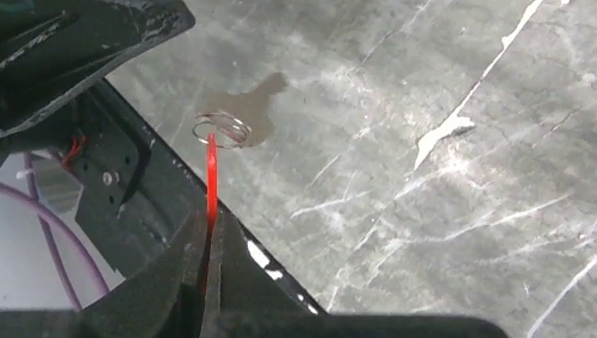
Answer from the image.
Could you check if the surface at (85, 241) is closer to the camera than 30cm?
[a] No
[b] Yes
[a]

Estimate the distance between the camera and the surface at (559, 202).
[a] 62.3cm
[b] 37.6cm
[c] 22.7cm
[d] 13.7cm
[c]

Estimate the camera's range to the surface at (583, 212).
[a] 22.2cm
[b] 33.8cm
[a]

How far off is the surface at (279, 254) from whoever took this picture?
[a] 61.1cm
[b] 31.4cm
[b]

Please report the distance between the lens and the surface at (412, 151).
[a] 4.7cm
[b] 8.3cm
[c] 25.8cm
[d] 14.6cm
[c]

Determine whether the surface at (518, 82) is located at a distance greater than 55cm from the camera.
[a] No
[b] Yes
[a]

